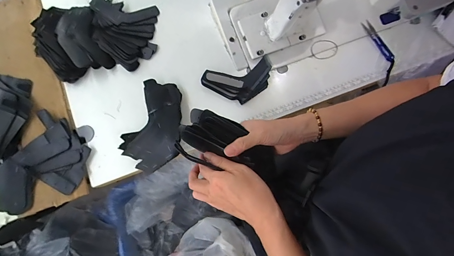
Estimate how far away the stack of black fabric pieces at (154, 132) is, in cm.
56.8
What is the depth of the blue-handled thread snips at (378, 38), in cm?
64.4
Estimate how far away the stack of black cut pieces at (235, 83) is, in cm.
60.4
